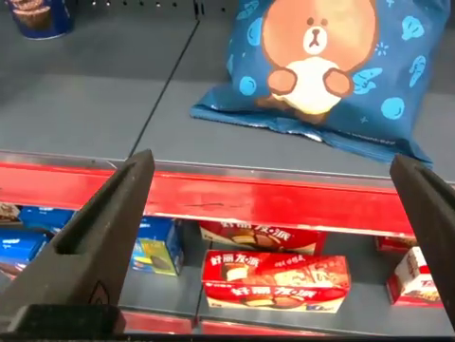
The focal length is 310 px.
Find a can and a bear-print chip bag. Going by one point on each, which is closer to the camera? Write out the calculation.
Can: at (42, 15), depth ≈ 39.5 cm
Bear-print chip bag: at (328, 57), depth ≈ 25.1 cm
Depths: 25.1 < 39.5
Closer to the camera: bear-print chip bag
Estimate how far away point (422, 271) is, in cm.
49.8
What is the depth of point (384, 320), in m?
0.567
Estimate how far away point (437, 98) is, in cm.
32.9
